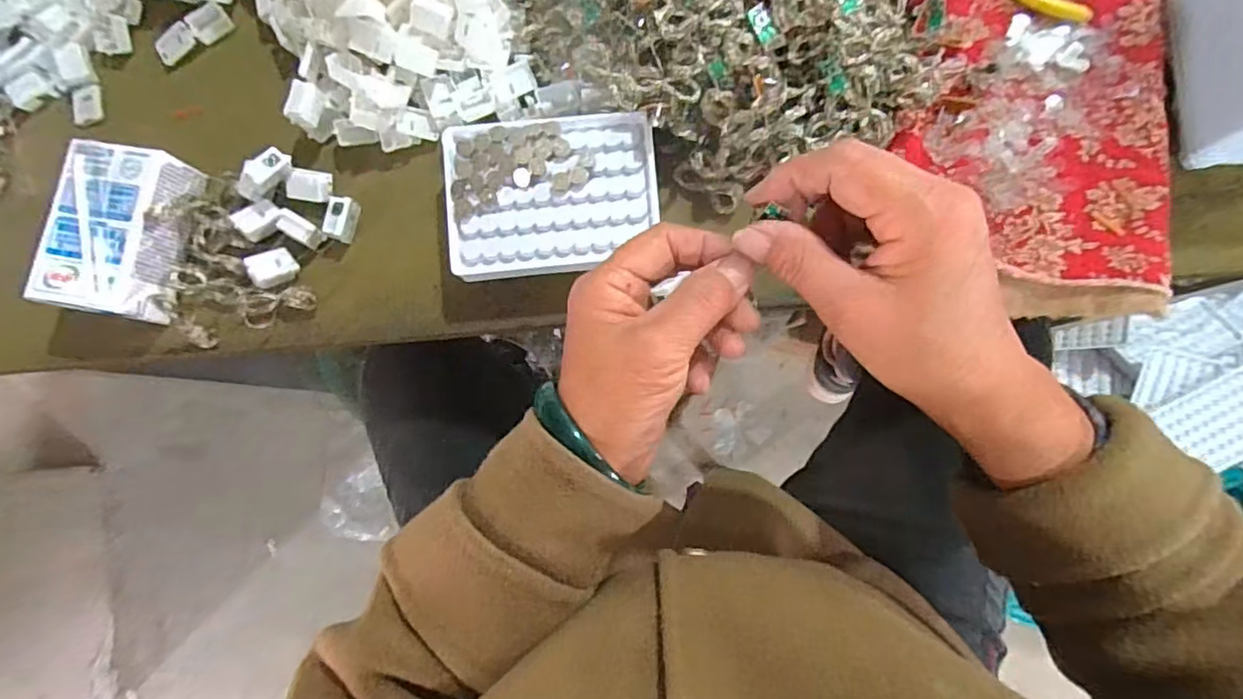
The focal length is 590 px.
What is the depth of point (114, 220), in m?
0.361
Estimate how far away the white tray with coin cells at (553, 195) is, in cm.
36.4
